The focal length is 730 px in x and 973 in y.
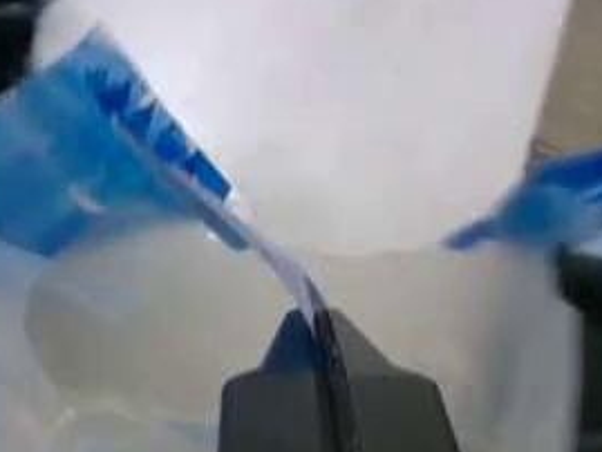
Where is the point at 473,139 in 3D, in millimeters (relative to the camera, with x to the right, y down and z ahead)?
(141, -51, 629)

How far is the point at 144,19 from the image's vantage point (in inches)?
15.76

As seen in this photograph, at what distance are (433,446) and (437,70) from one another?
483mm

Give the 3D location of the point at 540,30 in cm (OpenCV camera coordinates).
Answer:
(19.6, -11.8, 63.6)

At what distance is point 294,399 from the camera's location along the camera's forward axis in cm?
11.8

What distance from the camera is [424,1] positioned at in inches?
21.09

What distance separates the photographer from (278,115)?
483 mm

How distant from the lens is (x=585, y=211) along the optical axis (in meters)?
0.190

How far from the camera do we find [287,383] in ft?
0.398

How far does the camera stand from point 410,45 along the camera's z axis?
1.780 ft

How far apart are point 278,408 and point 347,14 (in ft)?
1.311

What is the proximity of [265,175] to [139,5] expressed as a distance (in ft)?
0.426

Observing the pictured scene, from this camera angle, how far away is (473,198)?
662 millimetres

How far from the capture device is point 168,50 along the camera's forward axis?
1.363 ft

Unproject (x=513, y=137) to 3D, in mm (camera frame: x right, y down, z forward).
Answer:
(185, -56, 668)
